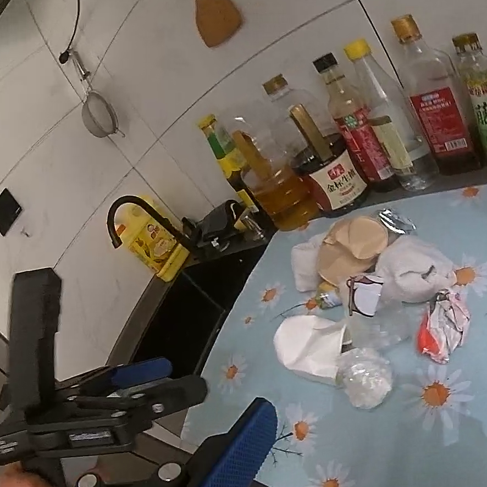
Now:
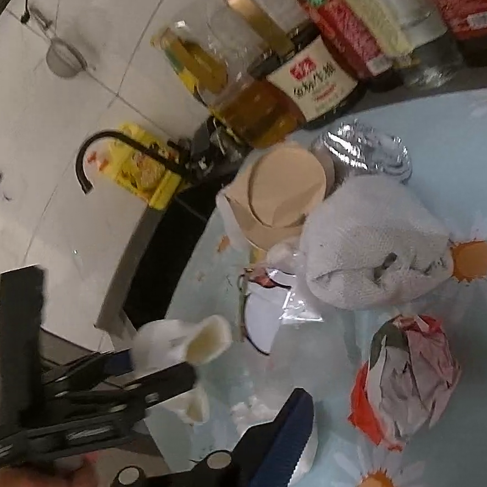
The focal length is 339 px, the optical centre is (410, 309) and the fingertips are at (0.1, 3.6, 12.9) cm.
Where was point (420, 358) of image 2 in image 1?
[455, 305]
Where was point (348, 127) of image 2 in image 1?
[388, 211]
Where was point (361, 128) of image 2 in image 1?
[392, 212]
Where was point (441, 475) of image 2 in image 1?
[471, 372]
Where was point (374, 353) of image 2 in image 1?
[431, 307]
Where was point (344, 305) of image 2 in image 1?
[411, 290]
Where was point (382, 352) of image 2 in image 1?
[437, 304]
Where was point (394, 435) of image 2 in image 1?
[446, 349]
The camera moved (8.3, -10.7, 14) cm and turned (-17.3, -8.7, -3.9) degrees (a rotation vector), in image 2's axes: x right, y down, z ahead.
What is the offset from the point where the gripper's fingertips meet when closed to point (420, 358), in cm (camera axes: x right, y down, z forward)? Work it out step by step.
Same point in image 1: (455, 305)
Lens distortion: small
Corrected for the turn = (455, 305) rotated by (17.3, 8.7, 3.9) degrees = (517, 202)
Parallax in y = 202 - 358 = -156 px
Pixels from centre = 202 - 309 = -107 px
Depth = (focal length × move down - pixels from centre × move ahead) / parallax = (339 × (-10.7) - (-107) × 14) / (-156) = (-3627.3 - (-1498)) / (-156) = -2129.3 / (-156) = 13.6 cm
Right of the camera = (x - centre x) × depth / focal length = (420 - 410) × 13.6 / 339 = 0.4 cm
Down from the camera = (y - centre y) × depth / focal length = (358 - 309) × 13.6 / 339 = 2.0 cm
From the fingertips = (right, down, depth) - fingertips = (0.4, 2.0, 13.6) - (0.1, 3.6, 12.9) = (0.3, -1.6, 0.7) cm
Is that point where the fingertips would close? maybe
